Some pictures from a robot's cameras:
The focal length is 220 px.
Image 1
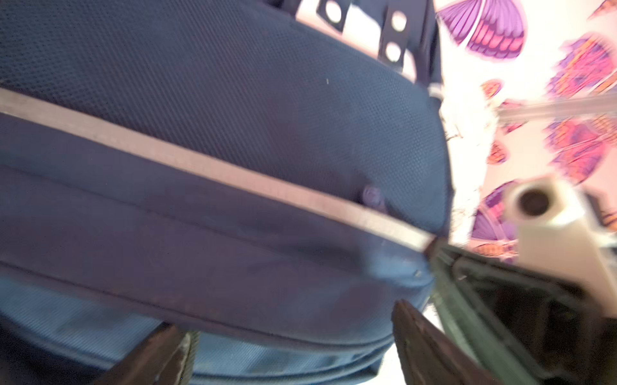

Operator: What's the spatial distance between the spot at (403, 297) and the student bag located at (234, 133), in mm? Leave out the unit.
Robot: 118
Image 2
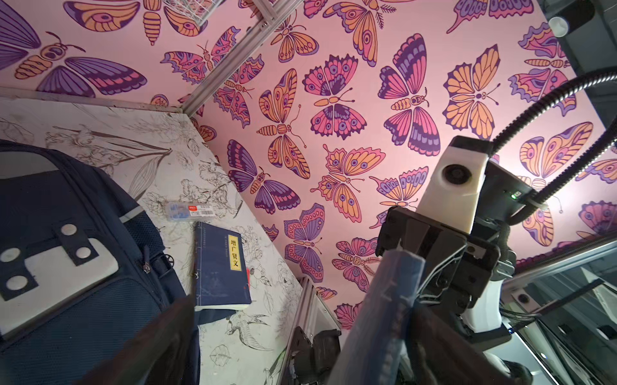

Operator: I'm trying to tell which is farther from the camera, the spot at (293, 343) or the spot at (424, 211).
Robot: spot at (293, 343)
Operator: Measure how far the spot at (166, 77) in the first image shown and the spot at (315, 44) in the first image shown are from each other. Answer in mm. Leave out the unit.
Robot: 83
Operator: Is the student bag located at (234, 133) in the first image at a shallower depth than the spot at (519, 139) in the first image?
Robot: yes
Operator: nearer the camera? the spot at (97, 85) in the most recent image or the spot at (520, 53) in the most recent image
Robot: spot at (97, 85) in the most recent image
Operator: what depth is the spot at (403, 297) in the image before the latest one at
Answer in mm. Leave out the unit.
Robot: 115
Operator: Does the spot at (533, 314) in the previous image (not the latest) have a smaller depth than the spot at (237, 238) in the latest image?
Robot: yes
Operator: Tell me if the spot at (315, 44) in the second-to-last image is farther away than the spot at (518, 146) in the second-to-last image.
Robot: no
